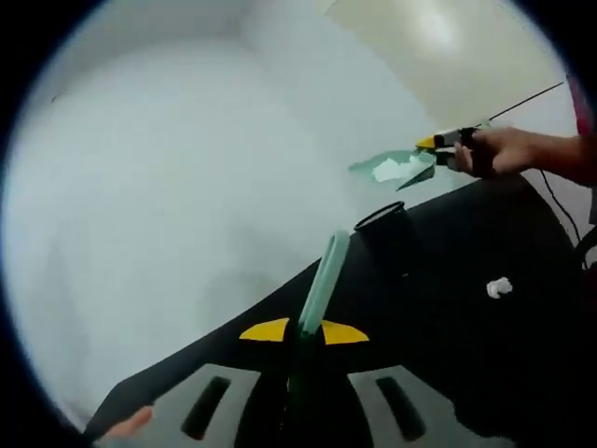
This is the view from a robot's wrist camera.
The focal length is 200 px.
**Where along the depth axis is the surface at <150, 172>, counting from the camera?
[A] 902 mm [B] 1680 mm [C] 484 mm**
[C]

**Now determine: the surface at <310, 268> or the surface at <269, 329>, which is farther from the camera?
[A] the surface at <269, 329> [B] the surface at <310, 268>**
[B]

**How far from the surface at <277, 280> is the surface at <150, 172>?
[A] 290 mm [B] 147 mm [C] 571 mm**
[C]

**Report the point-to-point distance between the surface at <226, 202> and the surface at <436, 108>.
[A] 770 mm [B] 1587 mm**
[A]

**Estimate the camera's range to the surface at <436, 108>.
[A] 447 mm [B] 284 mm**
[A]

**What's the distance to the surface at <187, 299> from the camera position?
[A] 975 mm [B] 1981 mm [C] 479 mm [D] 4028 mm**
[C]

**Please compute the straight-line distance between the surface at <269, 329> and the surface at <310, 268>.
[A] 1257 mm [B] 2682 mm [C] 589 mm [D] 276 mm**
[C]

